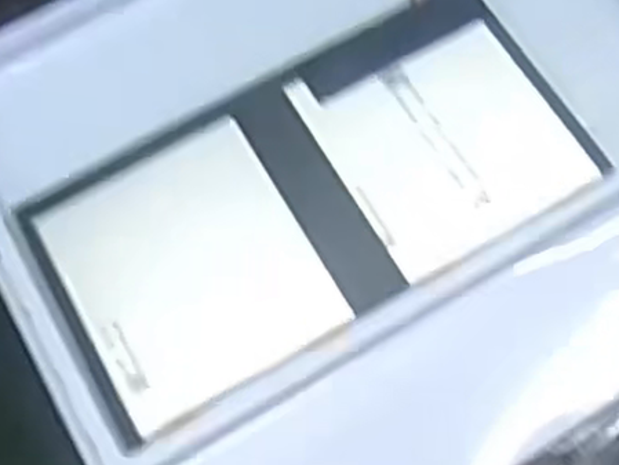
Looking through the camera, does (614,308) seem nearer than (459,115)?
Yes

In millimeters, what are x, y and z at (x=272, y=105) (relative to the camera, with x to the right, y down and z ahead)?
(-12, -43, 344)

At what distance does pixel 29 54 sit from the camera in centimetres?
35.8

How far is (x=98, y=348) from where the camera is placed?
31.4 centimetres

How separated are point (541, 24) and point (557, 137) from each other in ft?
0.15

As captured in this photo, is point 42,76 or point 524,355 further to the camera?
point 42,76

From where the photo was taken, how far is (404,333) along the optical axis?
0.31 metres

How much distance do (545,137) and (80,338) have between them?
0.16 metres

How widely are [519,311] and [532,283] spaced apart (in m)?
0.01

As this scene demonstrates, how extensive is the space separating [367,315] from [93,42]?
138mm

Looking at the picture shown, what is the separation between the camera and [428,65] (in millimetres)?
348

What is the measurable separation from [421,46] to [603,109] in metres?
0.07

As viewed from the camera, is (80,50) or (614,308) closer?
(614,308)

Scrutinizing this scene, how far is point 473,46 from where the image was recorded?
35.1cm

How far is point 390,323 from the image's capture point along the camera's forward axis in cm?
31.2

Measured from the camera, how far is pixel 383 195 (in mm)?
327

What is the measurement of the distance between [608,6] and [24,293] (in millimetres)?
220

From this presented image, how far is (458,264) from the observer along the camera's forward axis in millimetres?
317

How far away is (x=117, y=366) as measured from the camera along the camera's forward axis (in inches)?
12.32

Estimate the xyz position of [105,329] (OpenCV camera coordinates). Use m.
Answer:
(-0.063, 0.030, 0.317)

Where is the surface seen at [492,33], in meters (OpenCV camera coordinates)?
(0.064, -0.070, 0.352)
